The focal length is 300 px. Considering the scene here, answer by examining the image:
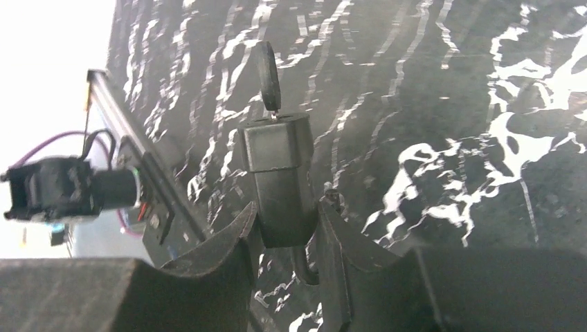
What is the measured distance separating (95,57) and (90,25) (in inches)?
2.46

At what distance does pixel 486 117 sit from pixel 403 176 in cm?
5.6

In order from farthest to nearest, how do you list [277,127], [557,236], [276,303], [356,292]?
[276,303], [557,236], [277,127], [356,292]

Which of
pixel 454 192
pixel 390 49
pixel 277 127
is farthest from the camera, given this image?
pixel 390 49

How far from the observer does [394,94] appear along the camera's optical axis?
192mm

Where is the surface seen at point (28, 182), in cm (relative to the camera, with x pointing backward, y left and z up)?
(-35.2, 31.5, -1.6)

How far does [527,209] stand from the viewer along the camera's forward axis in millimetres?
149

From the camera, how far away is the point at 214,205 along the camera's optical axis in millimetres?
338

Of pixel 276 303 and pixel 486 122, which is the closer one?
pixel 486 122

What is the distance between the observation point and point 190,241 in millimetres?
387

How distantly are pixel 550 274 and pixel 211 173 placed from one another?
328mm

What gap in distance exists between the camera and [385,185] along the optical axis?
199 mm

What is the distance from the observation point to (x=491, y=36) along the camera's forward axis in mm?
155

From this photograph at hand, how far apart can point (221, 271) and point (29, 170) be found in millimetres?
413

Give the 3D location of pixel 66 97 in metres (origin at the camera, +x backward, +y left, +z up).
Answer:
(-0.607, 0.465, 0.147)

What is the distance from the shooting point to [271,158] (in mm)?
106

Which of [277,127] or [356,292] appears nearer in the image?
[356,292]

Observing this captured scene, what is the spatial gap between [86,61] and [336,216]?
0.68 m

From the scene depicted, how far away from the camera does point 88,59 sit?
591 mm

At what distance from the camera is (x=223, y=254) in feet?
0.27

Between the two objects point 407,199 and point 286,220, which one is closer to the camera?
point 286,220

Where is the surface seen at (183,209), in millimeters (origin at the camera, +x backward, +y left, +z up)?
(-395, 146, -53)

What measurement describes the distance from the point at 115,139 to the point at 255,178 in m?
0.55
